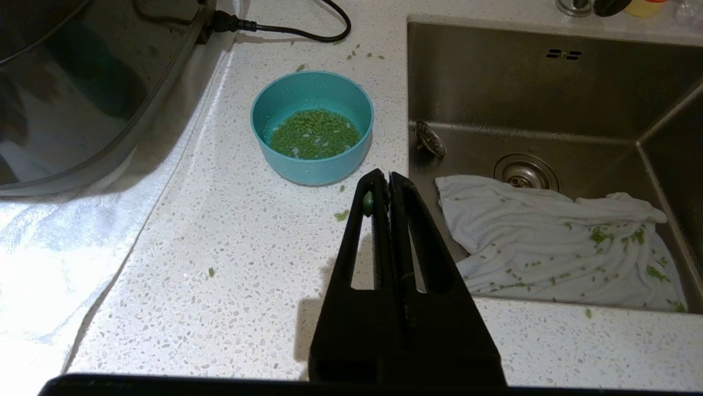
How wide is the bowl near (x=312, y=127), so I know how far to open the claw?
(A) 4.1 inches
(B) 2.7 inches
A
I'm trying to figure out if the white towel near (x=548, y=242) or the bowl near (x=312, y=127) is closer to the camera. Which?
(A) the bowl
(B) the white towel
A
